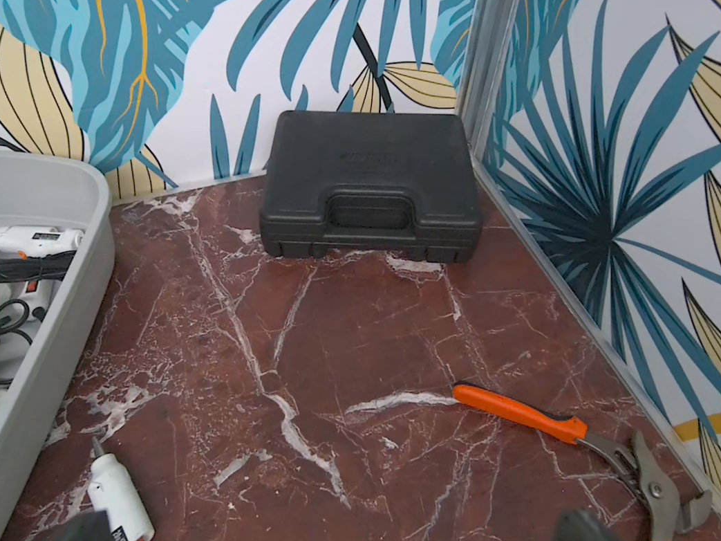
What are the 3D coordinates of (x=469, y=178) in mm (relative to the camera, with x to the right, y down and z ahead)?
(117, -93, 517)

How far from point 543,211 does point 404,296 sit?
0.227 meters

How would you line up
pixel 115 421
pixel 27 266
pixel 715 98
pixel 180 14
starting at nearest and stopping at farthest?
pixel 715 98
pixel 115 421
pixel 27 266
pixel 180 14

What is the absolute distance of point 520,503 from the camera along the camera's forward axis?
0.382 meters

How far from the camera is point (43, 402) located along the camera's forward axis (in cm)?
35.9

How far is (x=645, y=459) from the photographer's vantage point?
0.398 meters

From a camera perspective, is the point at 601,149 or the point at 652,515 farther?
the point at 601,149

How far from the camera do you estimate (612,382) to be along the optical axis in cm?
45.1

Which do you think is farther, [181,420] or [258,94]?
[258,94]

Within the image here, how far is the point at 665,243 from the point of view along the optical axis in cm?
44.0

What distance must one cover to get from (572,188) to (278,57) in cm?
36.6

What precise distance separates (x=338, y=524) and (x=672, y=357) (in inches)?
13.47

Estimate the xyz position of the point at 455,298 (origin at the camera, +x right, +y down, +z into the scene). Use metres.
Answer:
(0.098, 0.027, 0.500)

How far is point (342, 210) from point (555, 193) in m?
0.260

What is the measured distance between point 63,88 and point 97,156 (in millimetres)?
83

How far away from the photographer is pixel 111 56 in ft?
1.593

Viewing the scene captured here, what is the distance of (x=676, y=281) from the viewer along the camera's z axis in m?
0.437

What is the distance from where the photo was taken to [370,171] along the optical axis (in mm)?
519

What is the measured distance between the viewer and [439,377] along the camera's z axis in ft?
1.457

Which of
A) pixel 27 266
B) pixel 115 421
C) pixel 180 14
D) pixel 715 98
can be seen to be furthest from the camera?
pixel 180 14

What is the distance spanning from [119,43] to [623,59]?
0.499 m

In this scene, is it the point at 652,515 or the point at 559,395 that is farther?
the point at 559,395

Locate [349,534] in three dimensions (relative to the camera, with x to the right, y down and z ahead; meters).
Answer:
(-0.010, 0.190, 0.360)
